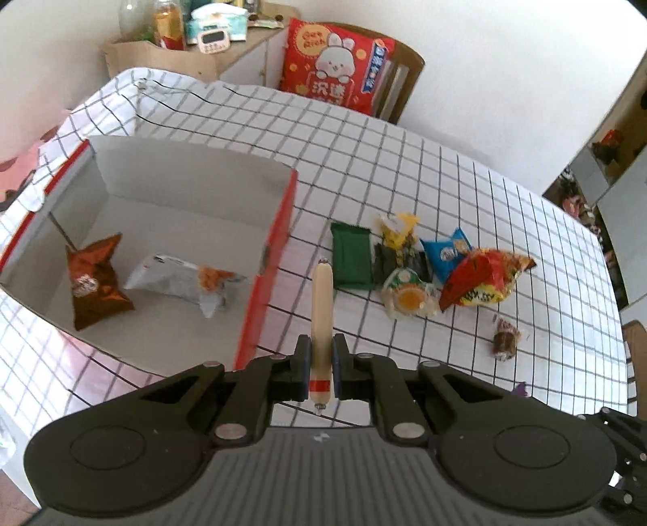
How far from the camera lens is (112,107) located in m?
0.39

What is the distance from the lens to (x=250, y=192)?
0.32 m

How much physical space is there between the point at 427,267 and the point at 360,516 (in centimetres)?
34.9

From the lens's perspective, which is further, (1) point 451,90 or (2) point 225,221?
(1) point 451,90

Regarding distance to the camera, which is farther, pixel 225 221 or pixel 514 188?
pixel 514 188

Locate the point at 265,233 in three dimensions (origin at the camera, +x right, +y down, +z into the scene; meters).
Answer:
(-0.065, -0.044, 0.356)

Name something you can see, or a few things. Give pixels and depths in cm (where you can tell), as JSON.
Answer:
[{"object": "red rabbit cushion", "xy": [336, 67], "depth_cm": 82.4}, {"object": "brown packet", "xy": [95, 279], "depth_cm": 23.8}, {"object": "pale sausage stick", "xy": [322, 308]}, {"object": "small brown wrapped sweet", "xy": [504, 338], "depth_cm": 31.7}, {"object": "red box", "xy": [271, 259]}, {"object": "cluttered side cabinet", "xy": [182, 45], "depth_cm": 49.2}]

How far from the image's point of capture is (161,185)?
321 millimetres

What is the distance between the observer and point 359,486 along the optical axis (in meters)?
0.04

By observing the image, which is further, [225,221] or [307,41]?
[307,41]

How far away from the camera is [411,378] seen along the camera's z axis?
0.09 meters

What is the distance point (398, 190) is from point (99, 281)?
16.23 inches

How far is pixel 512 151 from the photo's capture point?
103.0 centimetres

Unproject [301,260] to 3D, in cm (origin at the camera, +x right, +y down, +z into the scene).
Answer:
(-2.2, -1.1, 35.3)

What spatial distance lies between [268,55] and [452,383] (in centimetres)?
94.4

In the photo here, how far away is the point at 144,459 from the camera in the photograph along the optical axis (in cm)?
4.2

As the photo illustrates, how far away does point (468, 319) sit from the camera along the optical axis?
0.35m

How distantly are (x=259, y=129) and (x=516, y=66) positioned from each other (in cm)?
98.3
